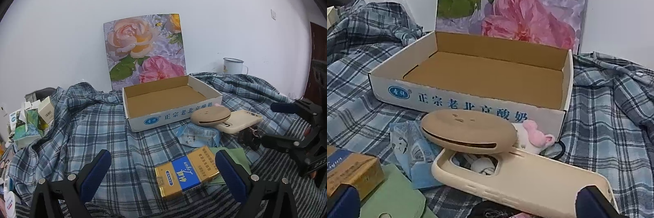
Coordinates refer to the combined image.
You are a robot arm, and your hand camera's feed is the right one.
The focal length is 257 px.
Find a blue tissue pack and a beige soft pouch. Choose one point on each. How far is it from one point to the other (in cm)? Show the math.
Blue tissue pack: at (408, 155), depth ≈ 21.5 cm
Beige soft pouch: at (467, 132), depth ≈ 19.5 cm
Offset across the image ≈ 5.5 cm
Depth offset = 21.5 - 19.5 = 2.0 cm
Distance = √(offset across the image² + depth offset²) = √(5.5² + 2.0²) = 5.9 cm
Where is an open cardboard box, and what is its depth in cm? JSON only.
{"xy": [488, 76], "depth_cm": 37.6}
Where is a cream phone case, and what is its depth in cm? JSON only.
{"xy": [521, 180], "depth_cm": 18.6}
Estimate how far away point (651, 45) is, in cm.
40.5
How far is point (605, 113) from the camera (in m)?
0.299
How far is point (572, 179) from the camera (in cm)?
19.5
